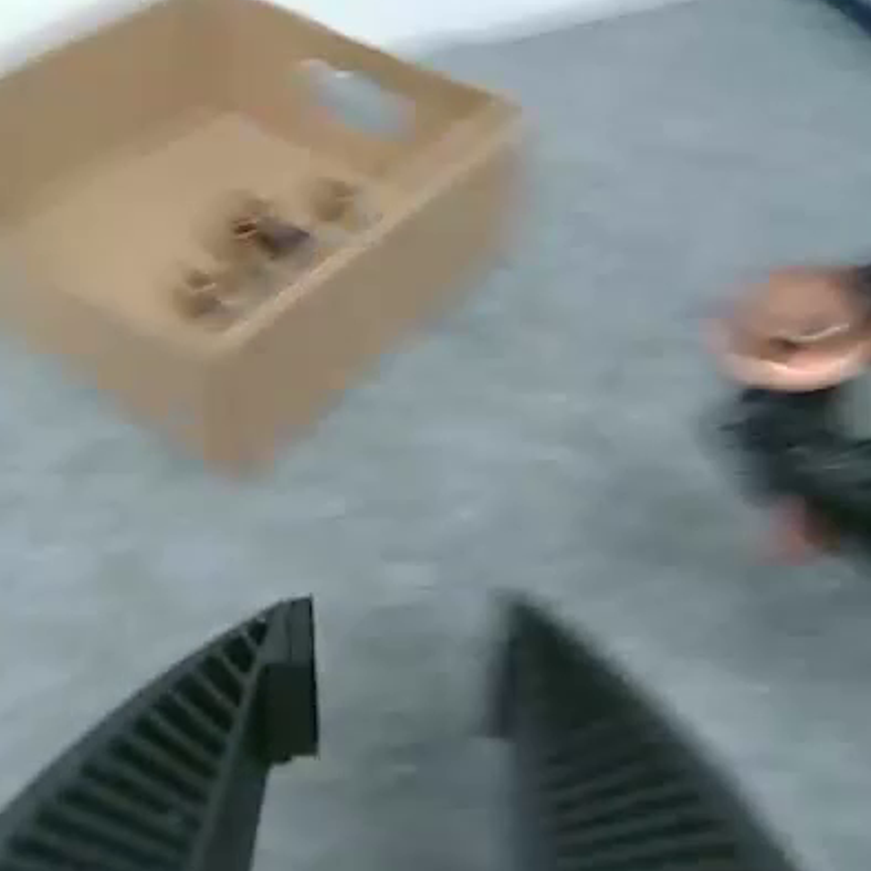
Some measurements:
1. The box: how wide (cm)? Number only.
20.8
2. From the camera, how far is the box (cm)? Number only.
46.1
